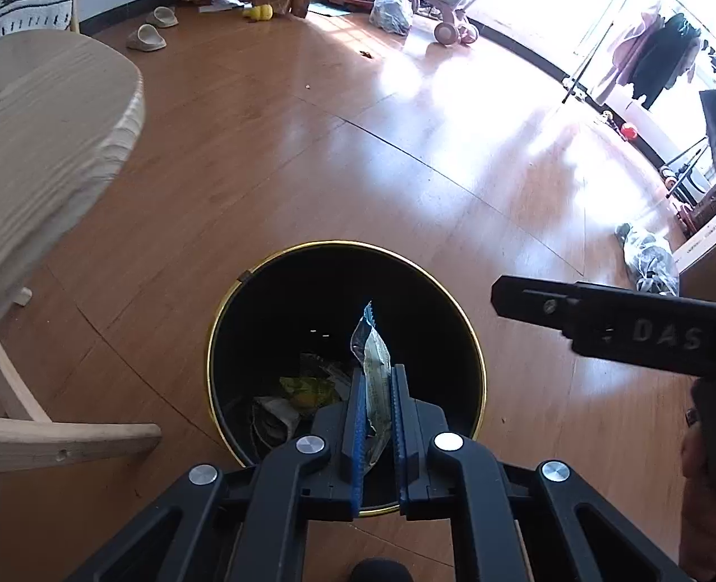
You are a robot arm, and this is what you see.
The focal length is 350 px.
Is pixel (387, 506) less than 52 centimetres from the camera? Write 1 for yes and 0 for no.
1

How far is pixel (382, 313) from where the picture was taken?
About 39.9 centimetres

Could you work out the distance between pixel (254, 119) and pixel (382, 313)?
About 68.3 centimetres

